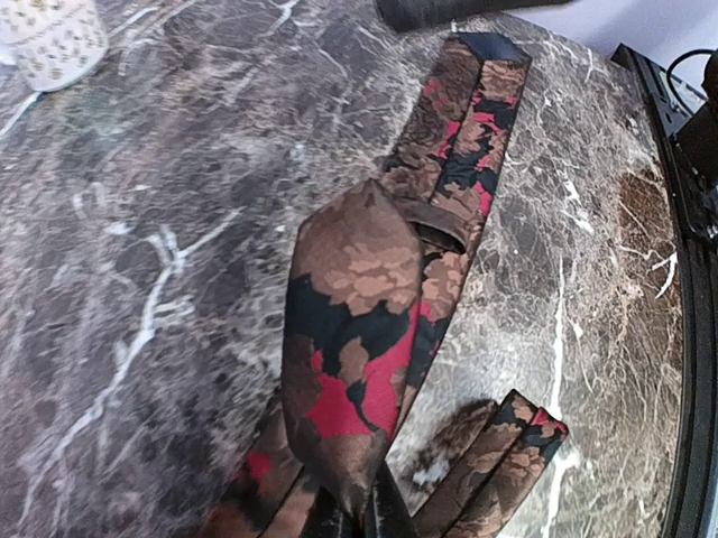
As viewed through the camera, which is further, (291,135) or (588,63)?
(588,63)

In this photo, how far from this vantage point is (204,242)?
0.657ft

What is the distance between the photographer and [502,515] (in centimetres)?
12.7

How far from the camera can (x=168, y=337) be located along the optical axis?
17.8 centimetres

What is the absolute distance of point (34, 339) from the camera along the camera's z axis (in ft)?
0.549

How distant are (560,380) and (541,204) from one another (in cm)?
11.4

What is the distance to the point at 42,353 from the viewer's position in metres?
0.165

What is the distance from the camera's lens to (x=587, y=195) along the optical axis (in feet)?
0.784

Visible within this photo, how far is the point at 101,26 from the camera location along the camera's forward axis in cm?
24.5

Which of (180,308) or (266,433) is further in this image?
(180,308)

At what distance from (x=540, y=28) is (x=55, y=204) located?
1.609 feet

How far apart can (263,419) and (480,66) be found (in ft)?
1.004

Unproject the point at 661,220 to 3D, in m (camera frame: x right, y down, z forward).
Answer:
(0.253, -0.041, 0.240)

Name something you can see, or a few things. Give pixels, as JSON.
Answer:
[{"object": "floral tie", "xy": [359, 291]}]

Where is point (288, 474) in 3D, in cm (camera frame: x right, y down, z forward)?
(-2.7, 9.0, 15.3)

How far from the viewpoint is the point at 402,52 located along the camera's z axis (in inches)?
11.19

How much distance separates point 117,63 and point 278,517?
0.360m

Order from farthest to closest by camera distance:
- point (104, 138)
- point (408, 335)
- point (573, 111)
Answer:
point (573, 111), point (104, 138), point (408, 335)
